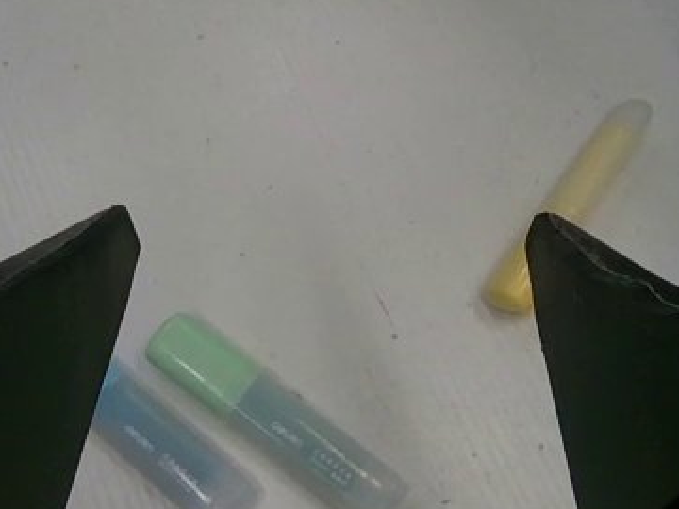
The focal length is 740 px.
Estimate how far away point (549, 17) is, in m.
0.39
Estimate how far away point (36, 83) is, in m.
0.38
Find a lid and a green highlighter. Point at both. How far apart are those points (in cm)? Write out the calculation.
Lid: at (185, 345), depth ≈ 30.7 cm
Green highlighter: at (325, 459), depth ≈ 29.1 cm
Gap in the image plane ≈ 7.1 cm
Depth gap = 30.7 − 29.1 = 1.6 cm
Straight-line distance = √(gap in the image plane² + depth gap²) = √(7.1² + 1.6²) = 7.3 cm
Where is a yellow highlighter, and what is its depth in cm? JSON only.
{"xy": [617, 136], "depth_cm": 34.6}
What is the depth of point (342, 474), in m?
0.29
